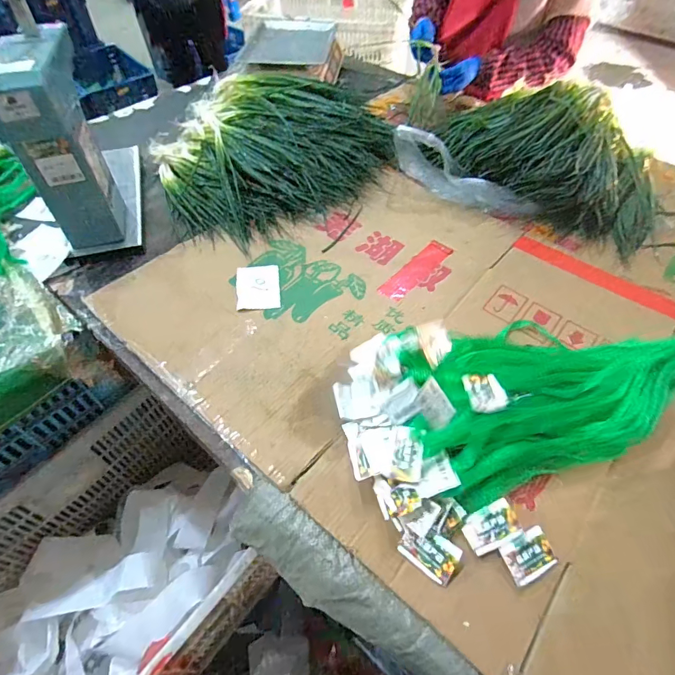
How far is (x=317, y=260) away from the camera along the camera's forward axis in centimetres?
76.8

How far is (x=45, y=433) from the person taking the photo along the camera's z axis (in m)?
0.761

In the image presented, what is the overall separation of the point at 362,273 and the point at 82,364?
1.668ft

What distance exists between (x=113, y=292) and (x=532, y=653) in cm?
74.1

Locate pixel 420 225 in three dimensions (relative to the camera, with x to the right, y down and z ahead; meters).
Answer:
(0.162, -0.219, 0.812)

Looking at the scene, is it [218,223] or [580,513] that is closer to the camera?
[580,513]

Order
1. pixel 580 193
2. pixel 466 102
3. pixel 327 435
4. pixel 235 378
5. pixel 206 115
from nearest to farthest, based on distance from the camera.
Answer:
pixel 327 435, pixel 235 378, pixel 580 193, pixel 206 115, pixel 466 102

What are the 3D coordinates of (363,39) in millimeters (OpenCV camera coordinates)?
(93, -1057, 1473)

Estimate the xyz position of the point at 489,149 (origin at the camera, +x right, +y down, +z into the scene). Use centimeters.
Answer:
(29.4, -36.4, 80.1)

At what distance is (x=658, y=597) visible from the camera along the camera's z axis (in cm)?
45.7

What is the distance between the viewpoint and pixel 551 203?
2.596 feet

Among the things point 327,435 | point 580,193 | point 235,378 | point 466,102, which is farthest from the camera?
point 466,102

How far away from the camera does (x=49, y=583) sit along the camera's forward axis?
83.0 centimetres

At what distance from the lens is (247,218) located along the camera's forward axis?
0.818 m

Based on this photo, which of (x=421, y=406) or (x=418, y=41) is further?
(x=418, y=41)

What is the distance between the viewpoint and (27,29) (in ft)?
2.196

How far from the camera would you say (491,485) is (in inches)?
19.40

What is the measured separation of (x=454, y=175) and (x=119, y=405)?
826 mm

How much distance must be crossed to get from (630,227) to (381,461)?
0.702m

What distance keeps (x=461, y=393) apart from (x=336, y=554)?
0.808 ft

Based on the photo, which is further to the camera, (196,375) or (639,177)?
(639,177)

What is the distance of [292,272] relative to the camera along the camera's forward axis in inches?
29.50

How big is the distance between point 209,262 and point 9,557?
0.683 metres
